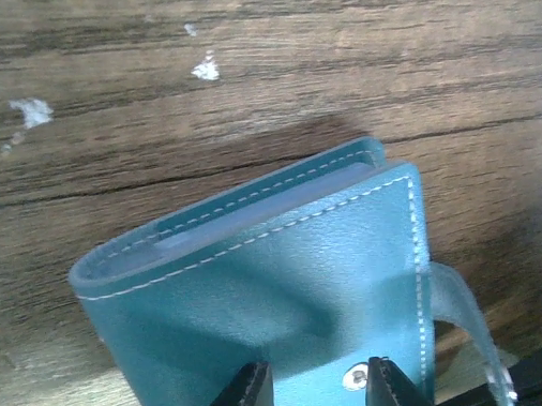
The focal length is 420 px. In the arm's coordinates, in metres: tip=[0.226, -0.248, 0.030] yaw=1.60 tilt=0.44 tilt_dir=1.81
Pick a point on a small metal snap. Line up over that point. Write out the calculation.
Small metal snap: pixel (355, 378)
Where the gripper would land: (312, 373)
Offset right in the picture ≈ 0.012 m
Offset up in the picture ≈ -0.005 m
Picture right, in the arm's axes = (cos(yaw), sin(yaw)) = (cos(1.60), sin(1.60)) = (-0.029, 1.000)
Picture up, in the arm's axes = (-sin(yaw), cos(yaw)) = (-1.000, -0.029)
Move = offset right × picture right + offset up × picture up = 0.012 × (-0.029, 1.000) + (-0.005) × (-1.000, -0.029) = (0.005, 0.012) m
New position = tip + move = (0.226, -0.248) + (0.005, 0.012) = (0.231, -0.236) m
Distance to move = √(0.005² + 0.012²) = 0.013 m
Already lined up (within 0.02 m)? 0.013 < 0.02, so yes
